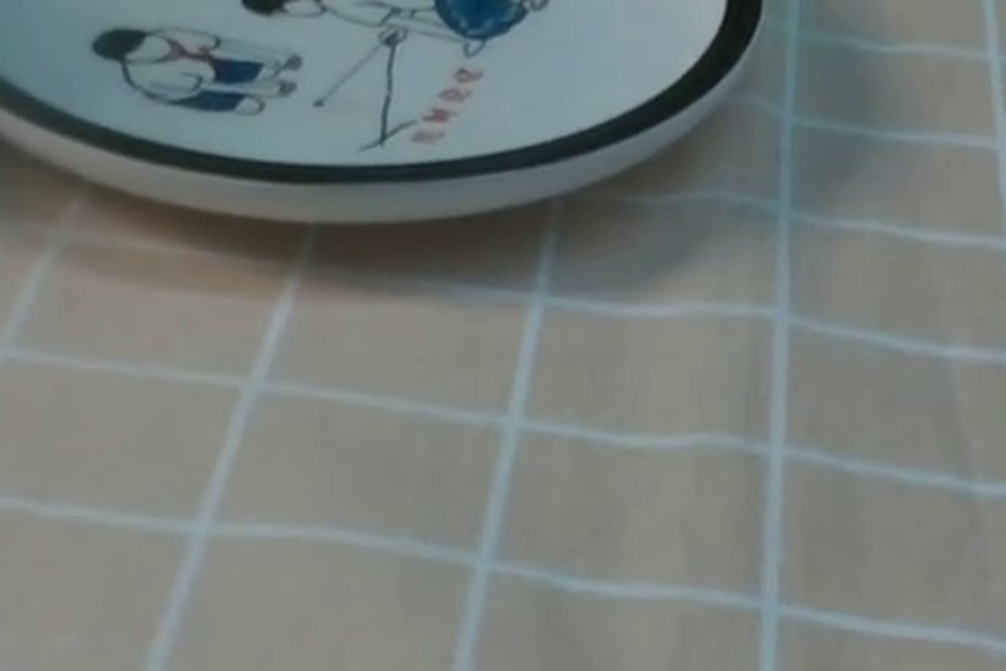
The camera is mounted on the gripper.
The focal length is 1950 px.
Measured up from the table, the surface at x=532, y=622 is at 0 in.
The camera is 9 in above the table.
